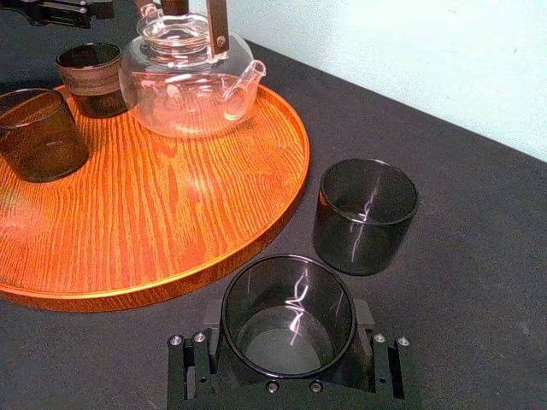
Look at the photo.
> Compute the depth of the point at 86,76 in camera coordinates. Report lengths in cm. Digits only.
34.3
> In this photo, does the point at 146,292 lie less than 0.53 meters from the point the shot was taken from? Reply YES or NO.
YES
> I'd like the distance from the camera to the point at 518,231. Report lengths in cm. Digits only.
27.4
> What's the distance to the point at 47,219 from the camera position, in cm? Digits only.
27.8
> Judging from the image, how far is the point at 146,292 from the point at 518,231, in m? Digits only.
0.292
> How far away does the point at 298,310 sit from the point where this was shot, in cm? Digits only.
20.7
